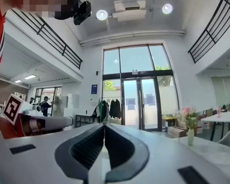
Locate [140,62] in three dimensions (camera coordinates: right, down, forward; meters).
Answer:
(1.346, -1.469, 3.797)

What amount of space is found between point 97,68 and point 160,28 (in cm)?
457.1

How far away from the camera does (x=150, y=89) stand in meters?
3.500

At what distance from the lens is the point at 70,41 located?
3.043 meters

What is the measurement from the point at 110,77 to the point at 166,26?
486.4 cm

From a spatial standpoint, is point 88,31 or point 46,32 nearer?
point 46,32

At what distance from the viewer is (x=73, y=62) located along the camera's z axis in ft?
10.944

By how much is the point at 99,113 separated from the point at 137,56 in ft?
11.200

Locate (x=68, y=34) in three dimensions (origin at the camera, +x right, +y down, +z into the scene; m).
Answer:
(-2.259, -2.850, 2.851)

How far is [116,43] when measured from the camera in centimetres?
388.9

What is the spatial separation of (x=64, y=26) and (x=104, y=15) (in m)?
1.989

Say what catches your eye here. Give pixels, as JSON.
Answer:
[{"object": "vase", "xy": [191, 131]}]

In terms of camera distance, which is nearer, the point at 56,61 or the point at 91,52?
the point at 56,61

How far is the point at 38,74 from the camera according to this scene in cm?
289.2

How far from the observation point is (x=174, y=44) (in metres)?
3.383

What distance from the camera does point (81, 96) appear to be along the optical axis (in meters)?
3.559

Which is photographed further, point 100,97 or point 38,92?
point 38,92

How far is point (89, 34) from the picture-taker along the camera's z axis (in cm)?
406.6
